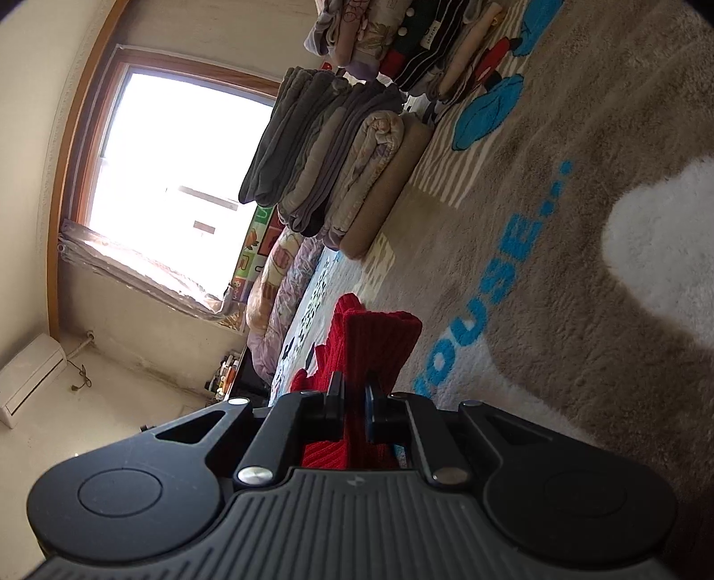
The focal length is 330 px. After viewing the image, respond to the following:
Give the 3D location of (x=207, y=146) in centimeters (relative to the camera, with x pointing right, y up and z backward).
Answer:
(-88.9, 95.1, -174.4)

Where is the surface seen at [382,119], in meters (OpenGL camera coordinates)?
(0.042, 0.254, -0.415)

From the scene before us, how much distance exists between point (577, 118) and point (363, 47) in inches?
13.42

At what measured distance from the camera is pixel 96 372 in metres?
2.01

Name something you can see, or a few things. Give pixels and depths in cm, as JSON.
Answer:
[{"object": "red garment", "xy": [374, 342], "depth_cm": 12.3}]

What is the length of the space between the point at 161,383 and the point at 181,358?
0.33 meters

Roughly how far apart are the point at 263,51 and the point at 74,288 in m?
2.21

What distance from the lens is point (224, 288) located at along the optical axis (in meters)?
1.96

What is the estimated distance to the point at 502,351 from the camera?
0.15 meters

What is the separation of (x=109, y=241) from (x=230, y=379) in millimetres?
1266

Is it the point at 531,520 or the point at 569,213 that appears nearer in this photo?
the point at 531,520

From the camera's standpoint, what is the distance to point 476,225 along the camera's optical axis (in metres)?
0.21

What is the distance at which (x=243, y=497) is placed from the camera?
49mm

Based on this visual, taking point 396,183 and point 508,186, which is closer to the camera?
point 508,186

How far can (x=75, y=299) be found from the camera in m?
2.00

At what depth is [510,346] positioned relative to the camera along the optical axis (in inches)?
5.67

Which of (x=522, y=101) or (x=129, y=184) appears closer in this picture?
(x=522, y=101)

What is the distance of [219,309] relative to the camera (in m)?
1.91
